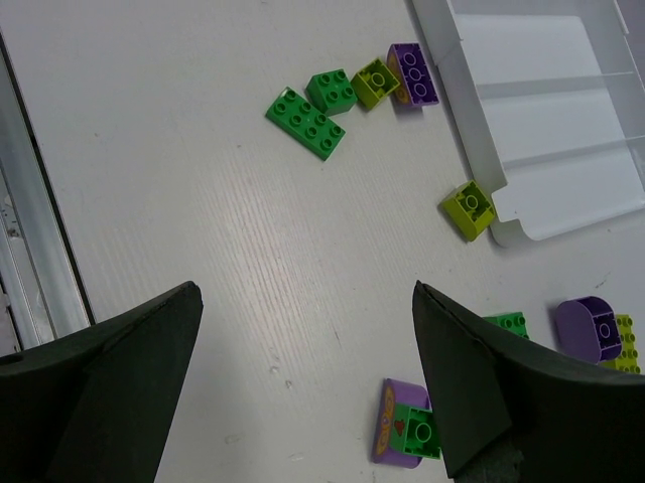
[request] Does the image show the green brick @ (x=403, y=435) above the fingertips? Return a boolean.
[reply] False
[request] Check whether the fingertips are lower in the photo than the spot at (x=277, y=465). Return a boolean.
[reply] False
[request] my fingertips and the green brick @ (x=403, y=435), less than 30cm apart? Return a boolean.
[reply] True
